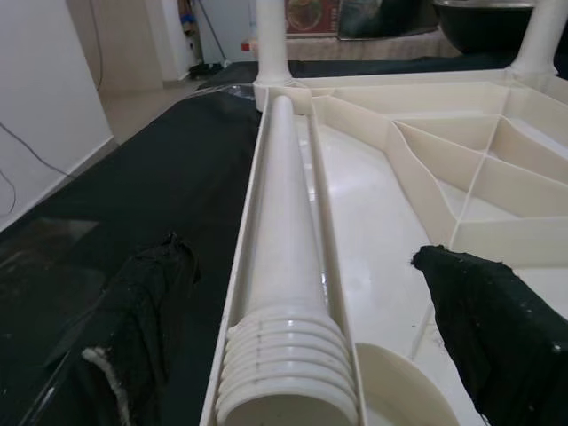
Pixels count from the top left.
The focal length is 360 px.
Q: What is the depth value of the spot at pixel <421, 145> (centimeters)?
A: 29.2 cm
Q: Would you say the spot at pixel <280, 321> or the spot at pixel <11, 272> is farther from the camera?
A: the spot at pixel <11, 272>
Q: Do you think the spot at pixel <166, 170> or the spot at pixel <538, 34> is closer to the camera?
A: the spot at pixel <166, 170>
